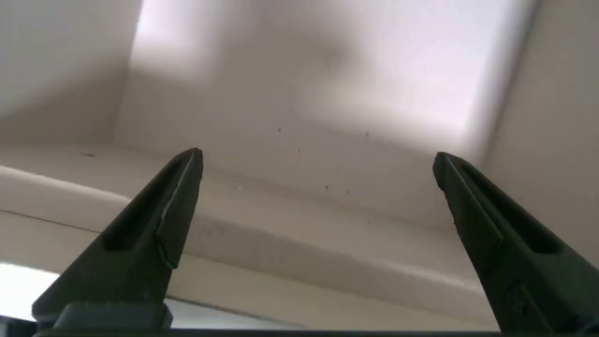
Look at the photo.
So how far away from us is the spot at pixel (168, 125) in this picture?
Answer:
roughly 26.3 cm
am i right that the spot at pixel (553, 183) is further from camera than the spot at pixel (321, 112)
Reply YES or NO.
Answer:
NO
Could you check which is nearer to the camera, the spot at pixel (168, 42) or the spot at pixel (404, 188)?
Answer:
the spot at pixel (168, 42)
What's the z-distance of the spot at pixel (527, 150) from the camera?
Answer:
roughly 24.0 cm
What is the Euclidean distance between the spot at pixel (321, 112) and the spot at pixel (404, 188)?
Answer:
roughly 10.8 cm
